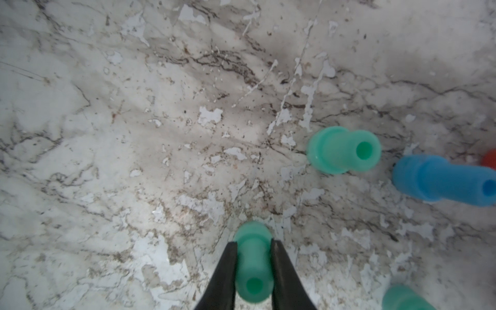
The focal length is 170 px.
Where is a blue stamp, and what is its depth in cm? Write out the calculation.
Position in the image: (442, 180)
Edge pixels: (443, 198), (446, 159)
Size in the image = √((446 - 443)² + (198 - 159)²) = 39 px
Real size ≈ 2.0 cm
Distance = focal length × real size / size in the image = 170 × 2.0 / 39 = 8.7 cm
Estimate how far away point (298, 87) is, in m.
0.112
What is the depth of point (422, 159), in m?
0.103
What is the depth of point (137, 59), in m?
0.108
